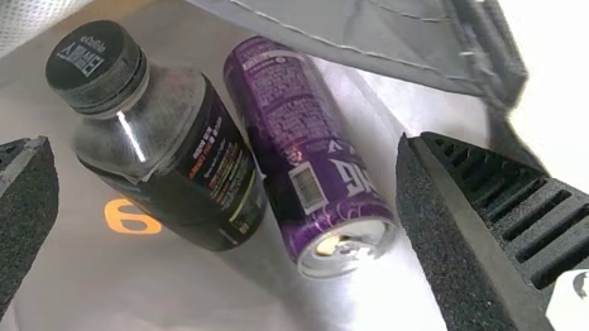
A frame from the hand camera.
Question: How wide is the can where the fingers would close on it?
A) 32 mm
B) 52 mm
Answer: B

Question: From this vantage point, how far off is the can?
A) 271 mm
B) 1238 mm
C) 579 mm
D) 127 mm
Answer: A

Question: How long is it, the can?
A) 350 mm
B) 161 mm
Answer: B

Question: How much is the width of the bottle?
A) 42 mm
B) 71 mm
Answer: B

